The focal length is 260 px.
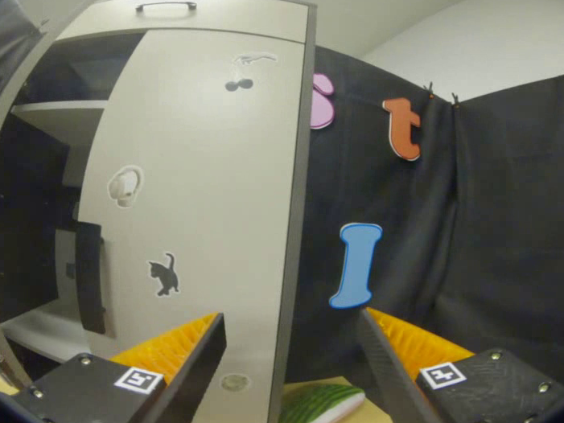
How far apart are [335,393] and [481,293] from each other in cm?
63.6

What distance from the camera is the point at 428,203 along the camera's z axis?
0.826 m

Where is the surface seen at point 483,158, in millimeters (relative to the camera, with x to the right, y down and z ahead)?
(784, -234, 760)

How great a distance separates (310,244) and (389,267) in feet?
1.016

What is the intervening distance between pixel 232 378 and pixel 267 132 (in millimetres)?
369

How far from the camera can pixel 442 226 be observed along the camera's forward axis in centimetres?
84.3

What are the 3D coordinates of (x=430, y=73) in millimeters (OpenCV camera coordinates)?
(917, -972, 1189)

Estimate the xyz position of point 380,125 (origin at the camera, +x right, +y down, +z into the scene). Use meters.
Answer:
(0.332, -0.330, 0.775)

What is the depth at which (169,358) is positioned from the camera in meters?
0.092

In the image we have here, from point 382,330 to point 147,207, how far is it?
0.838 ft

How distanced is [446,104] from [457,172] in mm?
369

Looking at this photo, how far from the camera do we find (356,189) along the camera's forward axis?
2.461 feet

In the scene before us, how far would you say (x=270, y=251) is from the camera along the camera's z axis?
29.3 centimetres

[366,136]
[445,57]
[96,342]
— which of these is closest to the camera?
[96,342]

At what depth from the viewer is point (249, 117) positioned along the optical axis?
0.954 ft

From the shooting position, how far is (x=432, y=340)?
95 mm

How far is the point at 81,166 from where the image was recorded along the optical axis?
48.1cm

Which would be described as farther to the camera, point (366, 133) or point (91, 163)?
point (366, 133)

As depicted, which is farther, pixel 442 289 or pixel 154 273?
pixel 442 289

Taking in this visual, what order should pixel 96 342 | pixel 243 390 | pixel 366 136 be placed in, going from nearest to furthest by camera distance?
pixel 96 342 < pixel 243 390 < pixel 366 136

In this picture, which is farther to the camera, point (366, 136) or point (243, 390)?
point (366, 136)

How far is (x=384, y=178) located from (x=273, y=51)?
601 mm

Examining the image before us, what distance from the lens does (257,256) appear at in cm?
28.9
